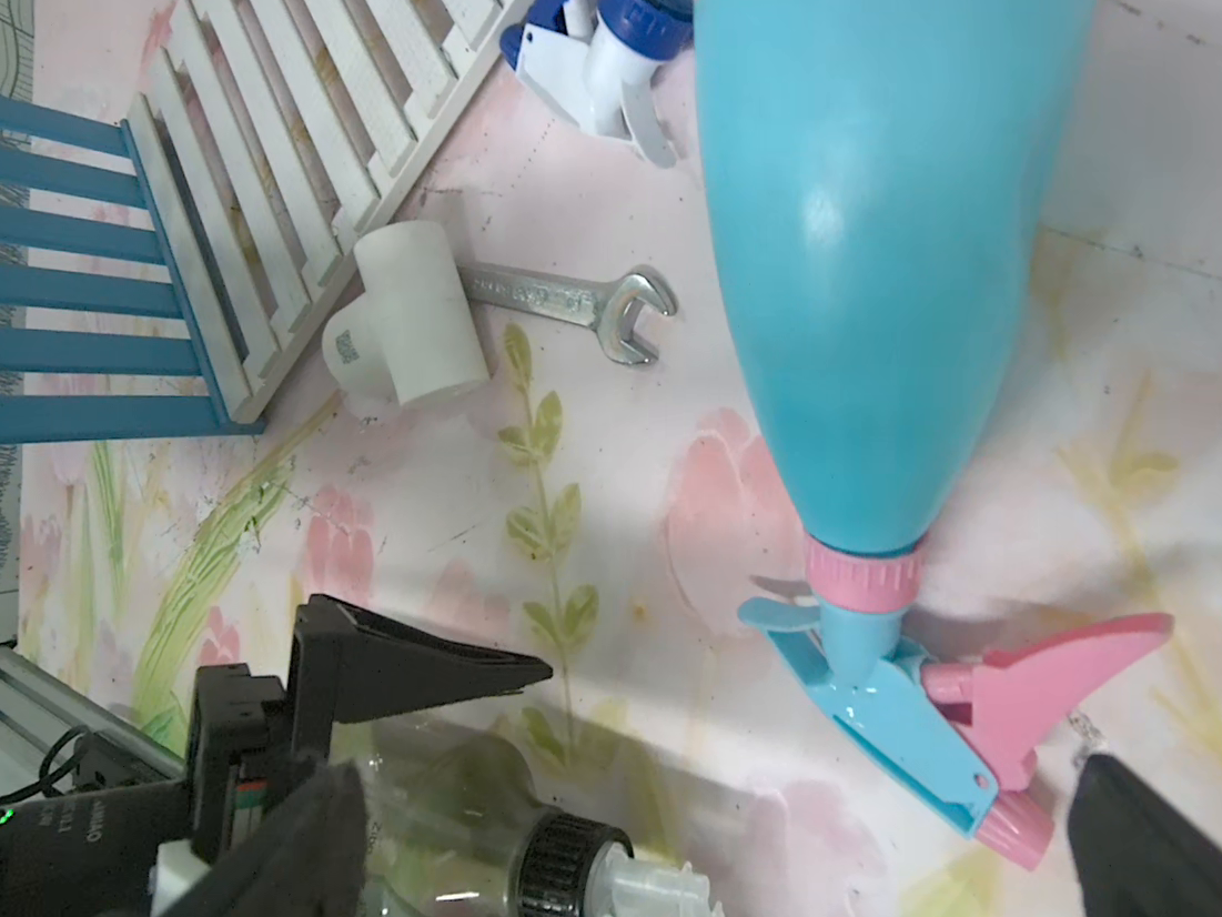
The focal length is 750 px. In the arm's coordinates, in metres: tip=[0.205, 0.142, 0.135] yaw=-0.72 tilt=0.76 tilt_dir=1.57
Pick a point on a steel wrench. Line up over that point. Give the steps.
Steel wrench: at (604, 308)
Where the gripper would land: (962, 615)
Error right in the picture ~ -0.119 m
Error up in the picture ~ 0.087 m
Picture right, in the arm's axes = (cos(yaw), sin(yaw)) = (cos(-0.72), sin(-0.72)) = (0.752, -0.659)
Picture up, in the arm's axes = (-sin(yaw), cos(yaw)) = (0.659, 0.752)
Move = error right * picture right + error up * picture up = -0.119 * (0.752, -0.659) + 0.087 * (0.659, 0.752) = (-0.032, 0.144) m
Target = tip + move = (0.205, 0.142) + (-0.032, 0.144) = (0.173, 0.286) m
Length of the move = sqrt((-0.032)**2 + 0.144**2) = 0.148 m
Lined up to begin with (within 0.02 m)? 0.148 >= 0.02, so no
